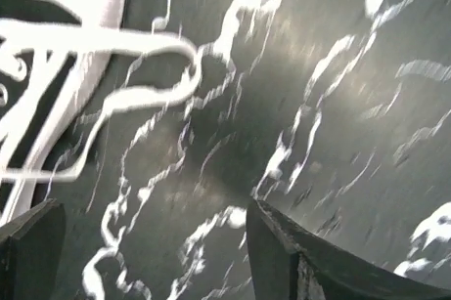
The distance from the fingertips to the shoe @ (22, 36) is 111 mm.
